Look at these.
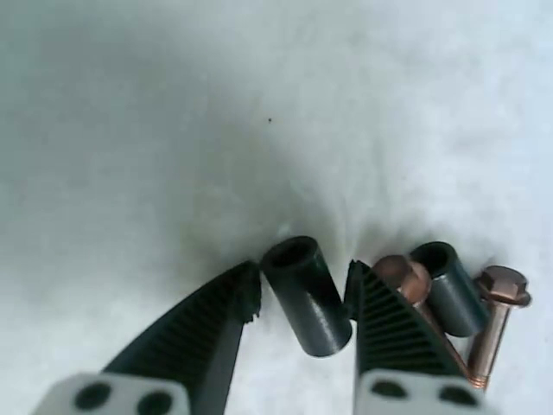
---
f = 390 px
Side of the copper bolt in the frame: right.
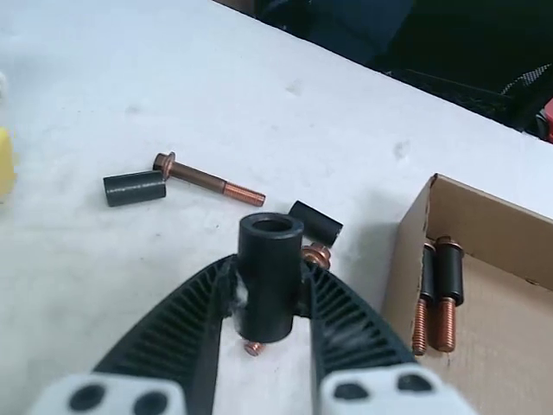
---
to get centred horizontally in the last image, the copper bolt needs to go right.
